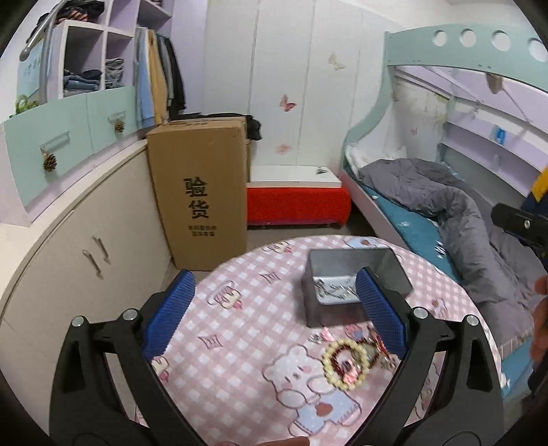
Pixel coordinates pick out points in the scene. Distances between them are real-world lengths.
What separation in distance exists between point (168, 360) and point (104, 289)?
51.3 centimetres

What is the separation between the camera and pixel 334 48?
115.4 centimetres

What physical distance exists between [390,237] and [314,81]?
1.165 metres

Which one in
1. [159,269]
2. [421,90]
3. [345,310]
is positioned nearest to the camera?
[345,310]

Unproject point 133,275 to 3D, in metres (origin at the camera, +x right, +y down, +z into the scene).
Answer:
(-0.576, 0.256, 0.690)

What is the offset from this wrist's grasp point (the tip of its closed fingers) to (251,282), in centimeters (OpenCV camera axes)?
(-3.7, 7.5, 19.1)

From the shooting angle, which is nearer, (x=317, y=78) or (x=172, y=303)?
(x=172, y=303)

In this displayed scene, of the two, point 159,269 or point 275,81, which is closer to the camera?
point 159,269

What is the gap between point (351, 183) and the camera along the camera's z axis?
58.36 inches

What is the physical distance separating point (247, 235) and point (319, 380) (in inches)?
51.86

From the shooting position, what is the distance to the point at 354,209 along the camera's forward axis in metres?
1.698

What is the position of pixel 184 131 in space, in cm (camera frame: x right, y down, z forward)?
(-36.6, -32.7, 75.2)

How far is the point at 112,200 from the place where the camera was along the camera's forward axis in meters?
0.574

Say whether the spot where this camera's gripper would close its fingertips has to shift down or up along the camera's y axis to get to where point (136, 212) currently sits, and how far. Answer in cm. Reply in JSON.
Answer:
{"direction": "up", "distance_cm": 3.6}

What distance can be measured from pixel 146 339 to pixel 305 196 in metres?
1.371

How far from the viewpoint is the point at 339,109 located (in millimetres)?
1425

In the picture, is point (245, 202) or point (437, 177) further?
point (437, 177)

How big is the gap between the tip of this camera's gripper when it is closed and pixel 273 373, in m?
0.173

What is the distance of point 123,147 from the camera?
737 millimetres

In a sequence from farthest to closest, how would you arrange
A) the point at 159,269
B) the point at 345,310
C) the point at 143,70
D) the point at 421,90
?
the point at 421,90 → the point at 159,269 → the point at 143,70 → the point at 345,310

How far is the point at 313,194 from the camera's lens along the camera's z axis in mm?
1396

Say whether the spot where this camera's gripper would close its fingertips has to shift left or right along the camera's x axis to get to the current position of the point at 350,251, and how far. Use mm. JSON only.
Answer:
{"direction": "right", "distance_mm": 113}

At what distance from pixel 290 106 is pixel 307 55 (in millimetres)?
413

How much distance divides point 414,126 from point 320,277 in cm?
189.3

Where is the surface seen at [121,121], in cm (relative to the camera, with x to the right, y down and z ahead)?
(-65.0, -38.3, 65.9)

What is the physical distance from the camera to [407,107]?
1.407 meters

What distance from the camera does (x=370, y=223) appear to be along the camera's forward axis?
4.077 ft
